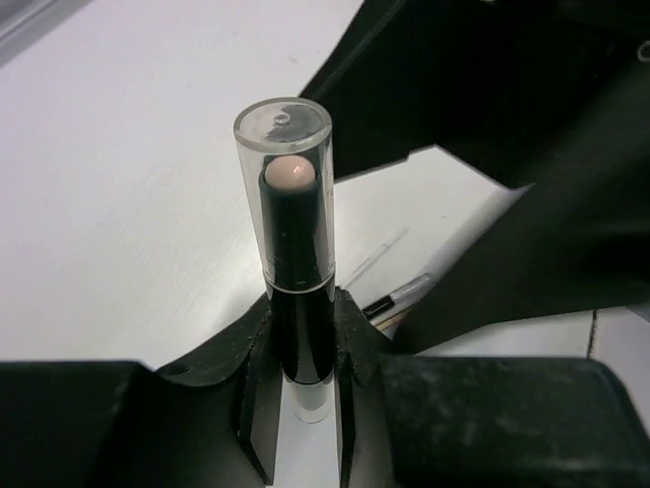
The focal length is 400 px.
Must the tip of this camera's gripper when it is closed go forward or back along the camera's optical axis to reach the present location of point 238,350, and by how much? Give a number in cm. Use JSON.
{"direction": "back", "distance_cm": 6.4}

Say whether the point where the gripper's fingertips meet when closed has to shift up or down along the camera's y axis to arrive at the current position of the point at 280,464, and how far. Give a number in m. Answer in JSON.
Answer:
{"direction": "down", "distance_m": 0.029}

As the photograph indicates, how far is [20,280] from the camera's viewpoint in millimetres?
332

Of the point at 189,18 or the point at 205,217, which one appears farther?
the point at 189,18

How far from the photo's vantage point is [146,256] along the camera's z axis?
0.366 m

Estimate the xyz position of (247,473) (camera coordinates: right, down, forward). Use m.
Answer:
(-0.013, 0.037, 0.064)

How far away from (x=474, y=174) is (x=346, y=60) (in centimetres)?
44.1

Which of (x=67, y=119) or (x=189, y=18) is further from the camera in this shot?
(x=189, y=18)

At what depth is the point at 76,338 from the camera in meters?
0.329

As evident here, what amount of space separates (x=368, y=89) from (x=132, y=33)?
44.2 cm

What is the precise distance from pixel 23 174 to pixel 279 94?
272mm

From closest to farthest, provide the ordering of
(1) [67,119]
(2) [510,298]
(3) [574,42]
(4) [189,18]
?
1. (2) [510,298]
2. (3) [574,42]
3. (1) [67,119]
4. (4) [189,18]

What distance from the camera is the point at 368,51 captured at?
0.114m

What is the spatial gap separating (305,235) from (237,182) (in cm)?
35.1

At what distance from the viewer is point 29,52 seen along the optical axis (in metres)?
0.403

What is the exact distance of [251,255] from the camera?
39.4 cm

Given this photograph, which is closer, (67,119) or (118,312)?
(118,312)

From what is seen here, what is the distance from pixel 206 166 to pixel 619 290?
0.386m

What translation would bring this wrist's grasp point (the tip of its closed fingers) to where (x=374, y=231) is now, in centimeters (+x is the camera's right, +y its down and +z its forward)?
(5.7, -3.3, 29.2)

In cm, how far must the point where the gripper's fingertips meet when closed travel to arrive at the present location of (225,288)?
24.6

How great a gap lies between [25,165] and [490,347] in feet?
1.627

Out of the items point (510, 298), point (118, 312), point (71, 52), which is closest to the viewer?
point (510, 298)

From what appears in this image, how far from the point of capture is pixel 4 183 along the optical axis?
1.161 feet

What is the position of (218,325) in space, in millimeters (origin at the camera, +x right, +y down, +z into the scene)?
(-101, 74, 363)

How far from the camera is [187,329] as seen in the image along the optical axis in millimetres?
355

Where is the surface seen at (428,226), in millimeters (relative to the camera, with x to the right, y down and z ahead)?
(115, -22, 463)

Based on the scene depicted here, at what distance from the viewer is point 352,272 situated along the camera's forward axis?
16.42 inches
